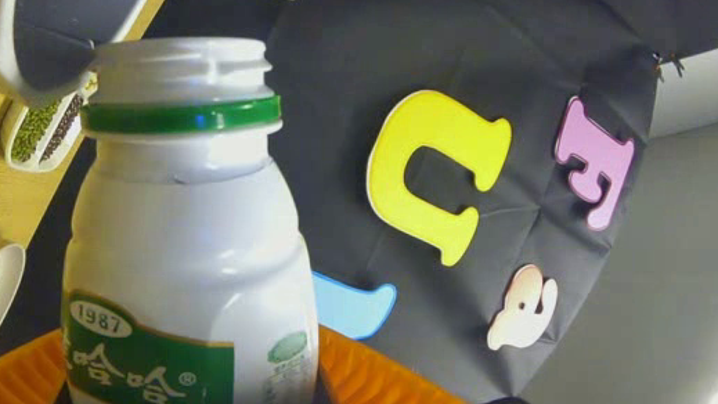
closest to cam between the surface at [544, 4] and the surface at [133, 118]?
surface at [133, 118]
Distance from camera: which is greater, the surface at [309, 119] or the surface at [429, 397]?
surface at [309, 119]
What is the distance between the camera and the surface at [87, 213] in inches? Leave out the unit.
2.9
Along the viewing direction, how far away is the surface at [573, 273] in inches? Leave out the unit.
46.2
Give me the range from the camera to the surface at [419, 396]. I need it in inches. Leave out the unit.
4.2
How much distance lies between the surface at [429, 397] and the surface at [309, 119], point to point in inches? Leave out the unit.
26.7
